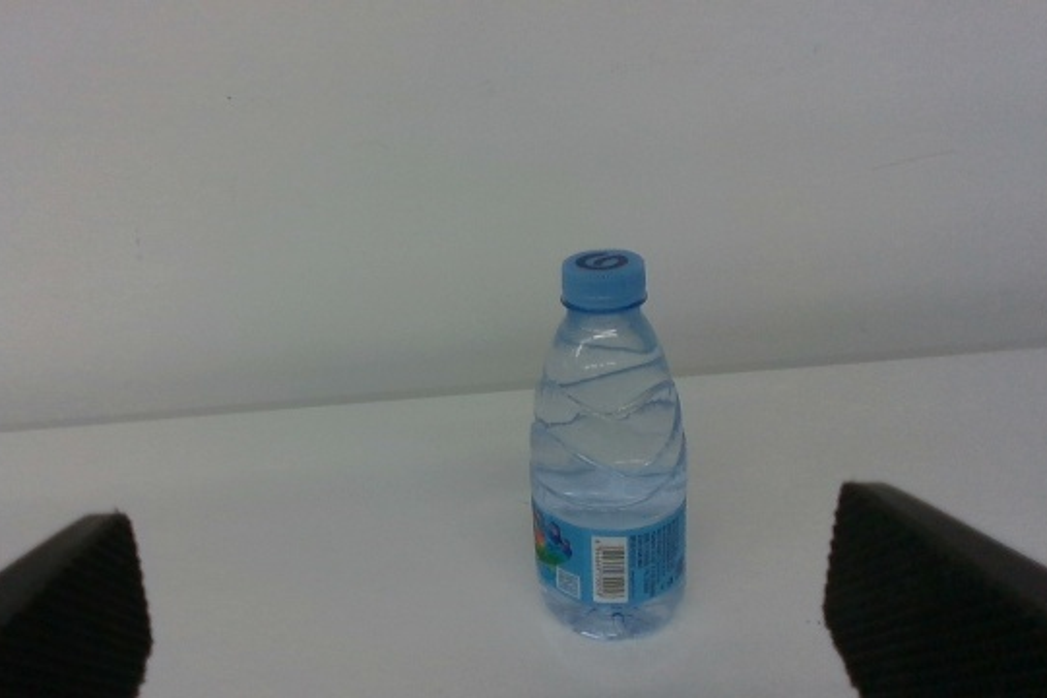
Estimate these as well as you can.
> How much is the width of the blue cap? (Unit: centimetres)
about 2.9 centimeters
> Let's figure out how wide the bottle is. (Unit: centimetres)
about 5.9 centimeters
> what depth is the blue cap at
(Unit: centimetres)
about 30.9 centimeters
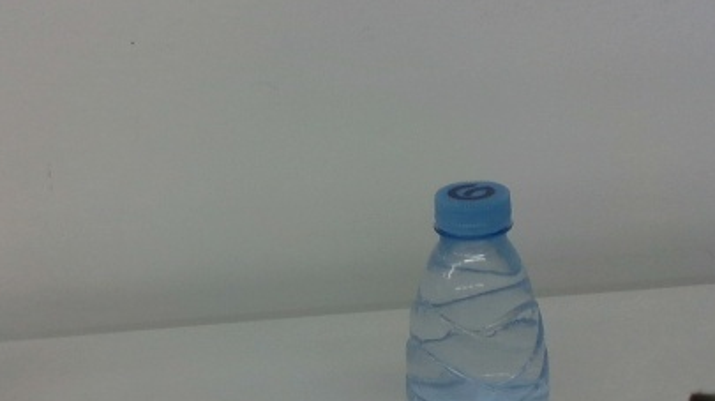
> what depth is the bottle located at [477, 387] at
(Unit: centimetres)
about 33.2 centimeters
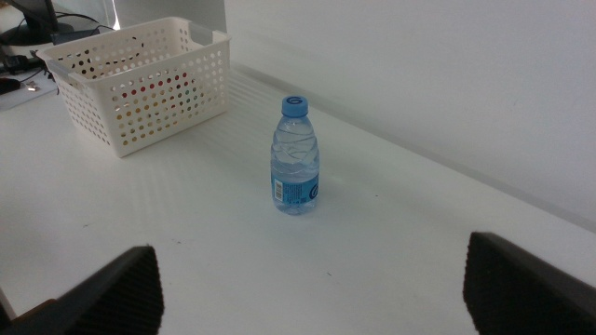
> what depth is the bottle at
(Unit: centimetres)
about 52.2 centimeters
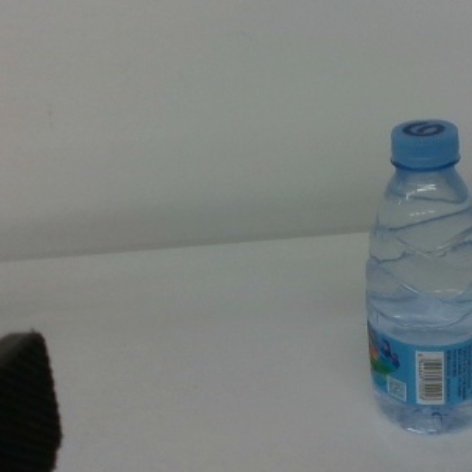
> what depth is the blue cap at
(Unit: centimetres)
about 31.2 centimeters
